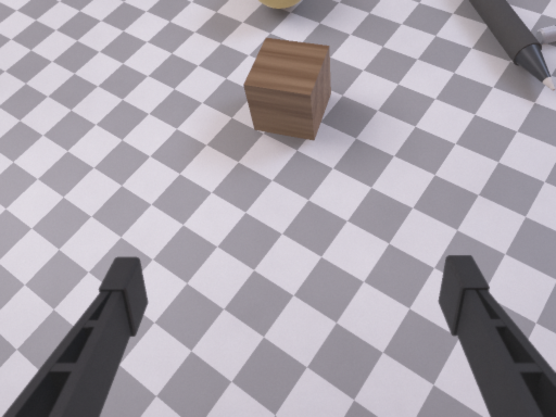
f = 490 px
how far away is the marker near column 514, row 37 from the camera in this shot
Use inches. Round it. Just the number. 10
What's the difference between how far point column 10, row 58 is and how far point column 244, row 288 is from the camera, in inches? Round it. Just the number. 4
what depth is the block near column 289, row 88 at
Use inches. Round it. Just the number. 9
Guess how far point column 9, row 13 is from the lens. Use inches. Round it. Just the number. 14
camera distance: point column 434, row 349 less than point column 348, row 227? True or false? true
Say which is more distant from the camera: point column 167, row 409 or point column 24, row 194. point column 24, row 194
